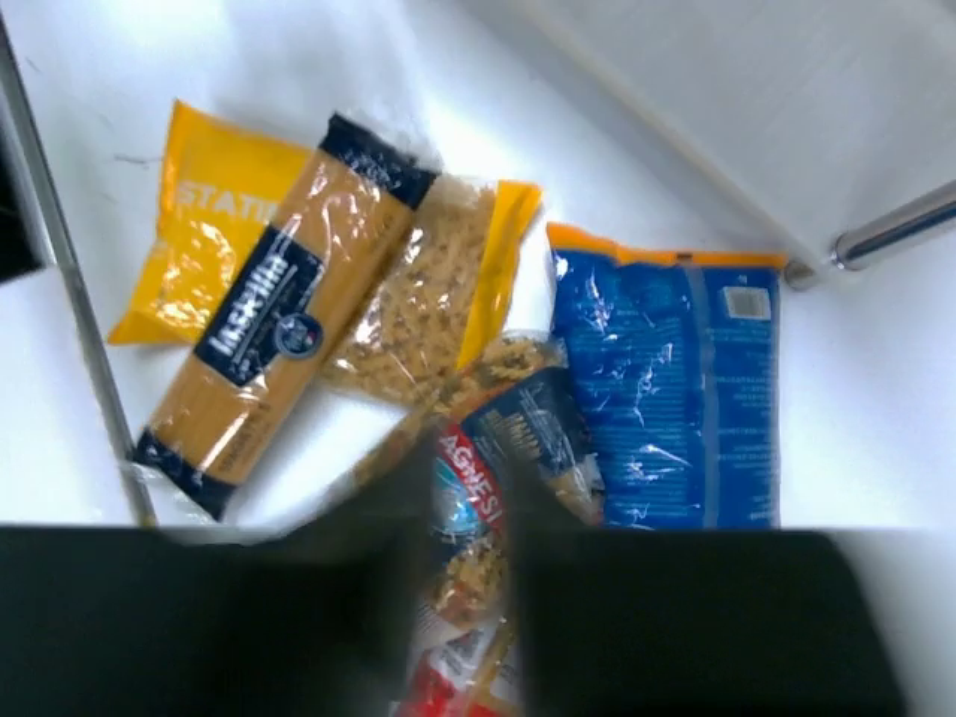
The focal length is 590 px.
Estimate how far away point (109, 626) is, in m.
0.06
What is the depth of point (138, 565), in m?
0.06
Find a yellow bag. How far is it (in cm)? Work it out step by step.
Position in the image: (227, 172)
Opposite edges: (165, 342), (242, 129)
Span in the image = √((242 − 165)² + (342 − 129)²) = 226 px
Actual span ≈ 16.7 cm
Depth = focal length × actual span ÷ span in the image = 590 × 16.7 ÷ 226 = 43.6 cm
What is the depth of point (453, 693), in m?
0.39
